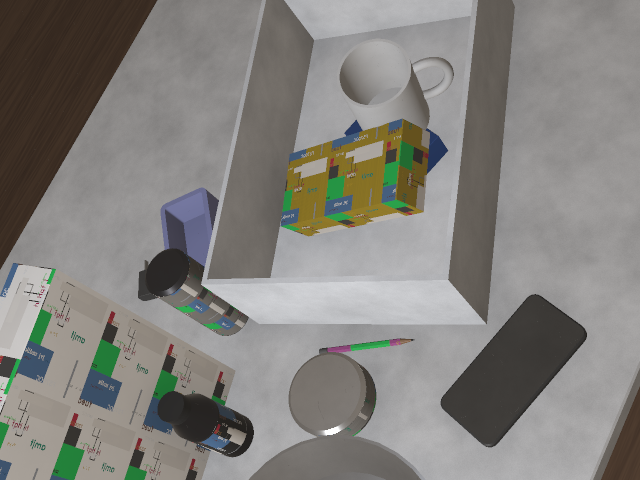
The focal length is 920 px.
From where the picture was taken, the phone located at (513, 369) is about 34 in away.
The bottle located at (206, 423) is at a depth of 35 in.
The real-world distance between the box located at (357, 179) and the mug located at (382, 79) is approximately 5 in.
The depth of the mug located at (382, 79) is 39 in.
